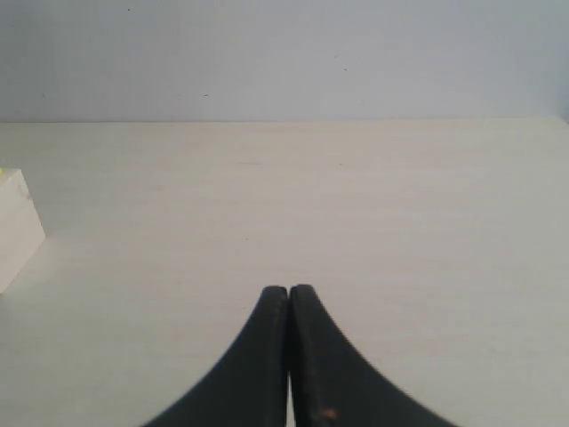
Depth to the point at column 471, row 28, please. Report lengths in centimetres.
About 61.7 centimetres.

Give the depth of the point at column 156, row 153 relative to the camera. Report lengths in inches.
About 23.5 inches.

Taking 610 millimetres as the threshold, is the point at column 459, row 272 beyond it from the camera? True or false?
False.

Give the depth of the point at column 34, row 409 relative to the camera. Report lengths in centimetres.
About 29.2 centimetres.

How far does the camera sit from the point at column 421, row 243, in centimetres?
About 43.7 centimetres.

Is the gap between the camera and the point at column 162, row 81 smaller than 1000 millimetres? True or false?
True.

